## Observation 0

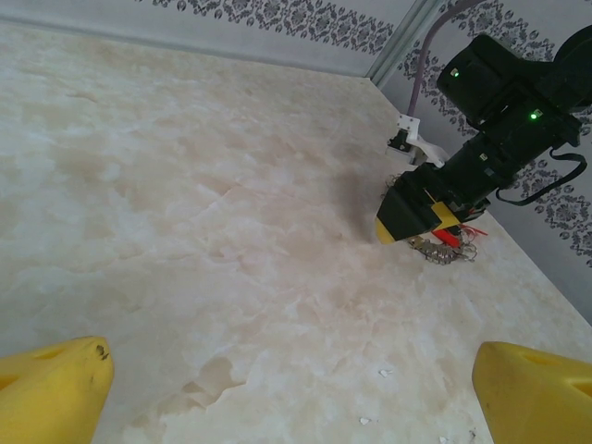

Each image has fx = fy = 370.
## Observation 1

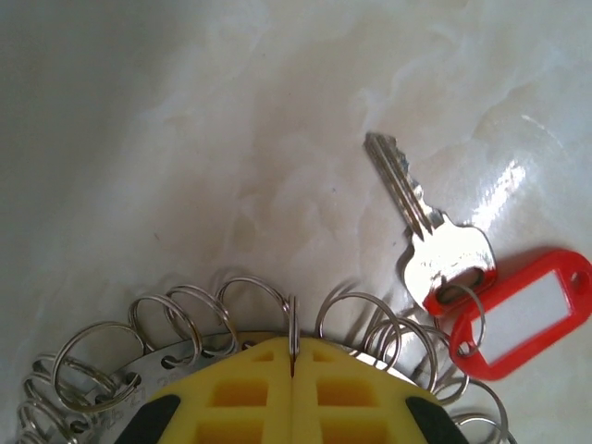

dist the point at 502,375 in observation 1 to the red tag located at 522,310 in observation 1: 0.018 m
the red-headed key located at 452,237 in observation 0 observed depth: 0.513 m
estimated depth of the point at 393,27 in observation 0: 0.764 m
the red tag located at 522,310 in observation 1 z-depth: 0.096 m
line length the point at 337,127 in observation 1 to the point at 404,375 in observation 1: 0.074 m
